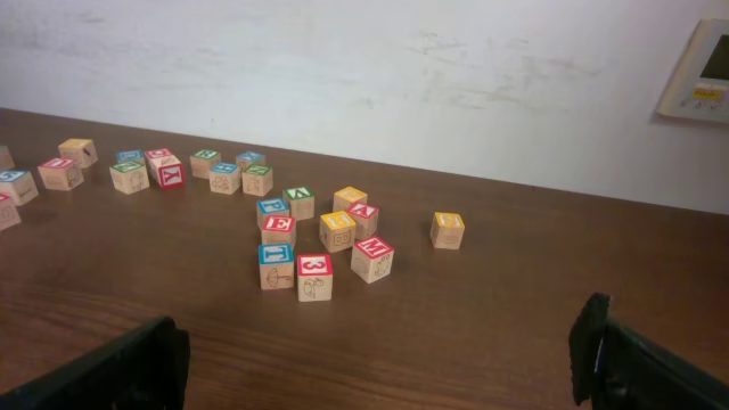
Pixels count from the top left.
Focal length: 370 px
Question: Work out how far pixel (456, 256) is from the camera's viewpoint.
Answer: approximately 42 cm

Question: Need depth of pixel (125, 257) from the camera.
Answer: approximately 36 cm

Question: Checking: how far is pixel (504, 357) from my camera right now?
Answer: approximately 30 cm

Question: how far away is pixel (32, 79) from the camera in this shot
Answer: approximately 64 cm

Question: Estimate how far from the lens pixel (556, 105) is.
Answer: approximately 54 cm

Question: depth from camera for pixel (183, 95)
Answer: approximately 62 cm

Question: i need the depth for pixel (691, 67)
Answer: approximately 48 cm

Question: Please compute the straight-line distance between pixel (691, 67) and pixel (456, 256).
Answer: approximately 41 cm

